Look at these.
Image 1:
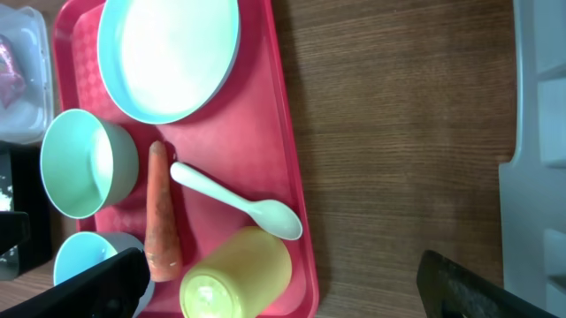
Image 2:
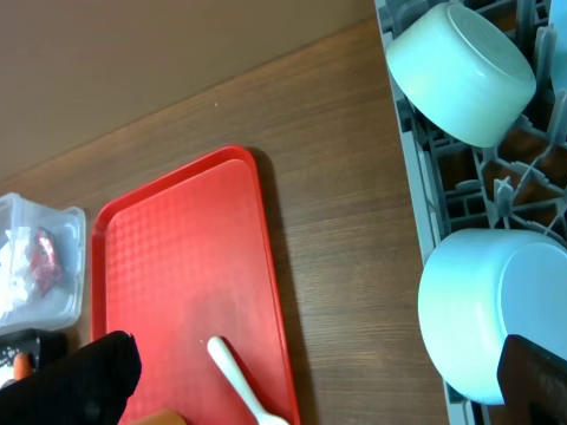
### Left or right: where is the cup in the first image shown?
left

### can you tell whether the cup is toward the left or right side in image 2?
right

